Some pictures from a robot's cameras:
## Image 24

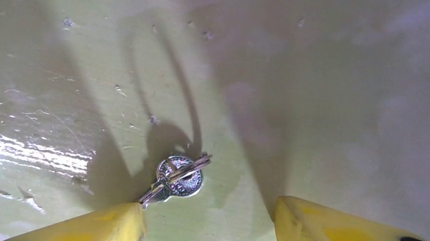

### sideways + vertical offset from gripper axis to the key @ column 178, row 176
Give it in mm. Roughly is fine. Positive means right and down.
-9, -11

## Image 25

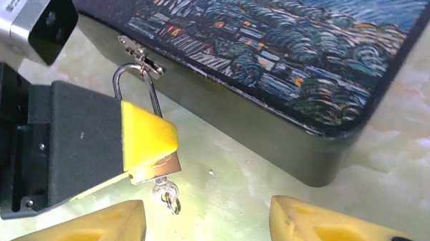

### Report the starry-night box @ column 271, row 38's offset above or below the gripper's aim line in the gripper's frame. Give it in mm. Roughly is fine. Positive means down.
-45

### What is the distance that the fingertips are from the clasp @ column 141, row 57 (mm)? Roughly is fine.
106

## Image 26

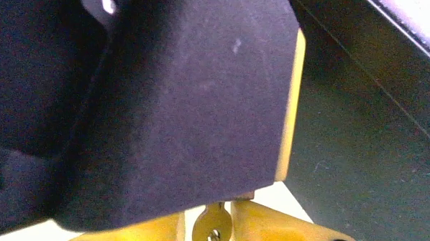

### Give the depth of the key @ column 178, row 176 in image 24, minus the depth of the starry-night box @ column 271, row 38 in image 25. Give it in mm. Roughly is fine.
-39

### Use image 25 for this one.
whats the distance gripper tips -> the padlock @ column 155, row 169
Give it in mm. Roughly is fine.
71

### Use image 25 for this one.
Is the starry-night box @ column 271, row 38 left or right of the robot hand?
right

